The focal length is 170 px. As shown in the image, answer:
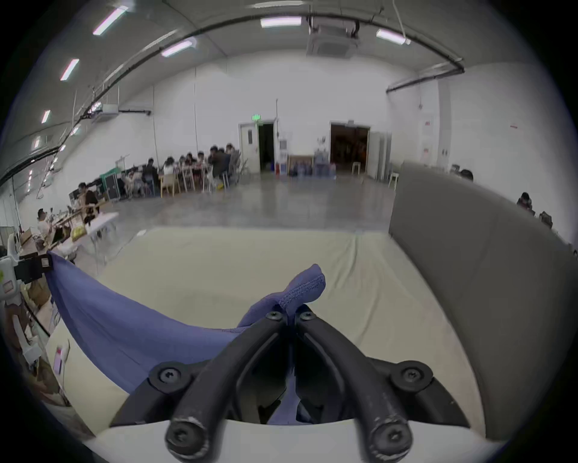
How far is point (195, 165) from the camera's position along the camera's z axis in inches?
165.96

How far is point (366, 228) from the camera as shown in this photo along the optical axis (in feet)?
8.036

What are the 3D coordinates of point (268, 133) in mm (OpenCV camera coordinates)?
(-780, -3822, 5986)

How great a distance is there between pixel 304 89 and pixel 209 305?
714.1 cm

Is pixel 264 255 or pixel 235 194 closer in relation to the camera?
pixel 264 255

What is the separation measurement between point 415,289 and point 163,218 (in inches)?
149.44

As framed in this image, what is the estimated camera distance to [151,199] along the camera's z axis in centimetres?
436.3

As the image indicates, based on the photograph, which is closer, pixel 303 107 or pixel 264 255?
pixel 264 255

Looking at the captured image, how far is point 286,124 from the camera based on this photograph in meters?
5.633

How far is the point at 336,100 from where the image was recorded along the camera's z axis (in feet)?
16.700

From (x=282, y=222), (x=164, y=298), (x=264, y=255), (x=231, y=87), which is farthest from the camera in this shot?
(x=231, y=87)

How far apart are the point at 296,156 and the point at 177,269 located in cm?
591.9

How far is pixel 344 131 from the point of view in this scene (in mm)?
5869

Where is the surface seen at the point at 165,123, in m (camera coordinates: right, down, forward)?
(-5.578, -4.857, 5.348)

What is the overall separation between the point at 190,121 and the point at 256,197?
17.830 ft

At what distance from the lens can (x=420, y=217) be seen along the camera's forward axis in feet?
2.316

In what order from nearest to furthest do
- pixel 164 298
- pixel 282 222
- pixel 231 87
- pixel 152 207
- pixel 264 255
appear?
pixel 164 298 → pixel 264 255 → pixel 282 222 → pixel 152 207 → pixel 231 87

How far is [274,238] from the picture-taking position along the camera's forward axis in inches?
41.73

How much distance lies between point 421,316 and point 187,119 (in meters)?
8.557

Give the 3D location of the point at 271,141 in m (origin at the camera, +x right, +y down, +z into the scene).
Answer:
(-0.692, -3.559, 6.151)

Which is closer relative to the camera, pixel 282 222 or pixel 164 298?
pixel 164 298

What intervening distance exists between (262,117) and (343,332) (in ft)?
22.865

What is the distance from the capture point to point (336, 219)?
2.741m
